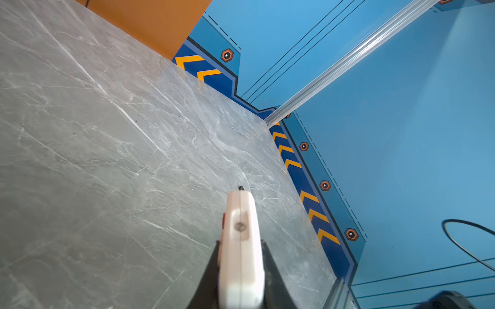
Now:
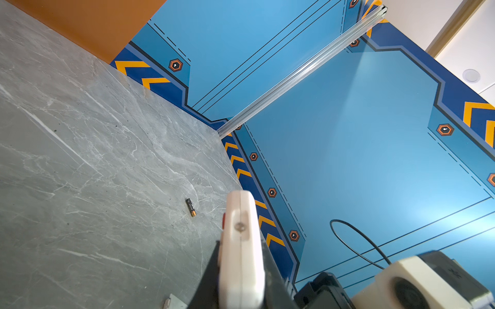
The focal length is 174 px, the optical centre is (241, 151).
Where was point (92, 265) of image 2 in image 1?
[167, 237]
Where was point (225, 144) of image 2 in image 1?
[273, 133]
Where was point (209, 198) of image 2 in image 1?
[260, 187]
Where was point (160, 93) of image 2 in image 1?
[212, 84]
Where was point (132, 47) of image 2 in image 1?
[190, 42]
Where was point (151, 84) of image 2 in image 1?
[205, 77]
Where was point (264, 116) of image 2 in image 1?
[316, 102]
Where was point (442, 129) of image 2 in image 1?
out of view
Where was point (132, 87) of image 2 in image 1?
[190, 81]
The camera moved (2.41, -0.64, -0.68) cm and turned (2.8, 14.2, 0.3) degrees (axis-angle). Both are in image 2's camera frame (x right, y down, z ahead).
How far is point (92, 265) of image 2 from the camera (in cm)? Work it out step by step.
Match in image 1: (167, 237)
Lens distortion: small, but non-square pixels can throw off triangulation
Depth ≈ 22.4 cm
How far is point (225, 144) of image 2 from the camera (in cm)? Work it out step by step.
Match in image 1: (273, 133)
Lens distortion: small
Without the rotation = (273, 133) rotated by (-2.8, -14.2, -0.3) degrees = (229, 142)
Parallax in x = 229 - 225 = 4 px, too small to triangulate
Depth ≈ 100.4 cm
